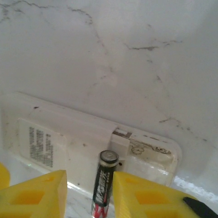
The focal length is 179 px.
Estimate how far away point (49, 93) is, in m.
0.13
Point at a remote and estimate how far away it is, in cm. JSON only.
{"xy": [70, 136], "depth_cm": 10.7}
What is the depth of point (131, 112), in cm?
10.3
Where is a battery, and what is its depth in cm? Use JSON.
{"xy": [103, 181], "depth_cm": 9.3}
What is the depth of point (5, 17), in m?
0.13
